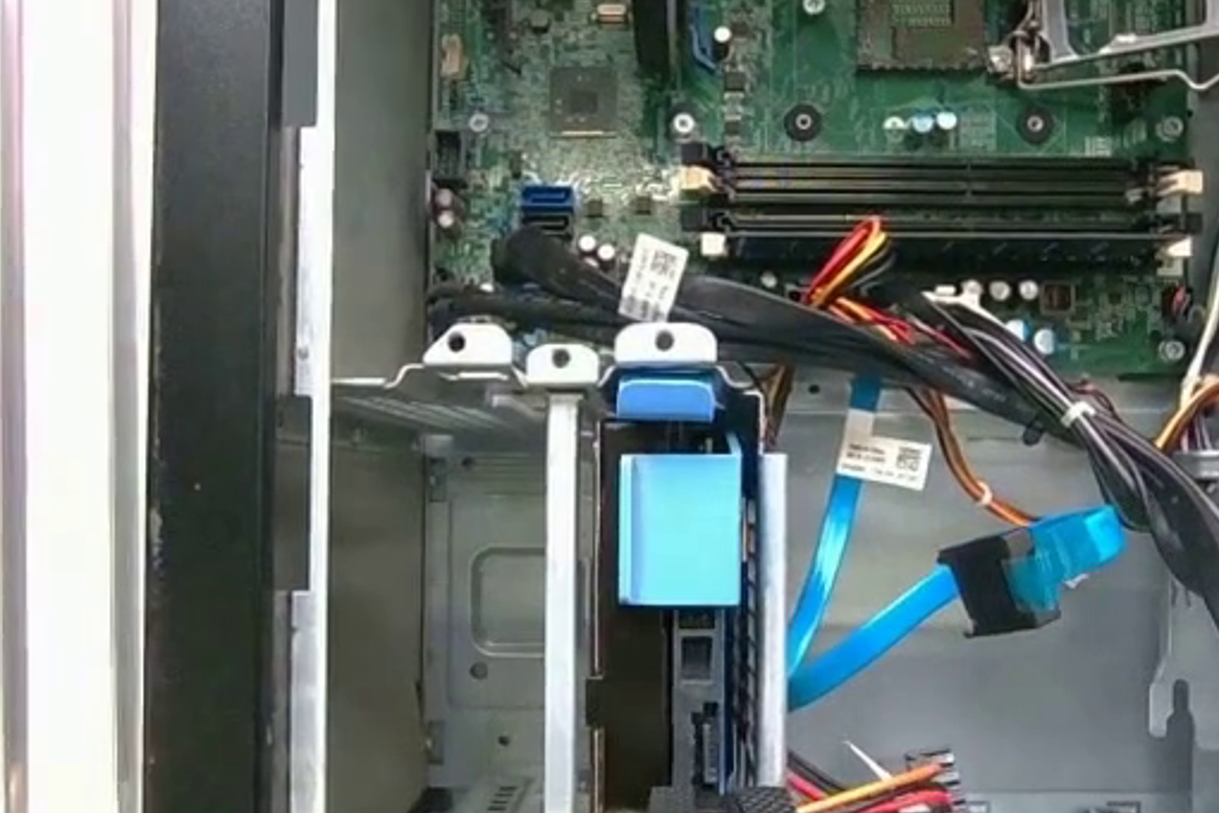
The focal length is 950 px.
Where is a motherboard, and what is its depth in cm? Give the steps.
Location: (732, 72)
Edge pixels: (436, 129), (1186, 129)
Size in the image = 1186 - 436 = 750 px
Actual size ≈ 24.1 cm
Distance from the camera = focal length * actual size / size in the image = 950 * 24.1 / 750 = 30.5 cm
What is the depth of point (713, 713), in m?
0.169
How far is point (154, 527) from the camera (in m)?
0.148
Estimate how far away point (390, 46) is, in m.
0.257
